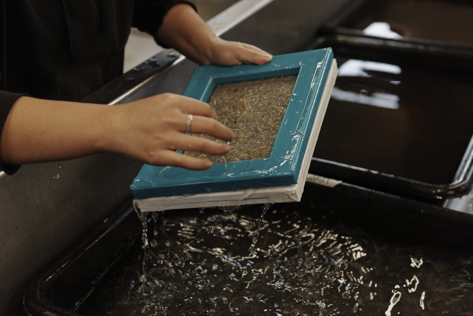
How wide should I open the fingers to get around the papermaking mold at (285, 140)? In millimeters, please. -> 224 millimeters
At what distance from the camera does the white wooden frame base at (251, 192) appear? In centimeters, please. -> 73.5 centimeters
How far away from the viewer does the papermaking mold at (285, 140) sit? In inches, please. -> 30.1 inches
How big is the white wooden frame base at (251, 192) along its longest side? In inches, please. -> 12.5 inches
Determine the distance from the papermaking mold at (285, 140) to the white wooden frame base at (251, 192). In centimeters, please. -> 8.9 centimeters
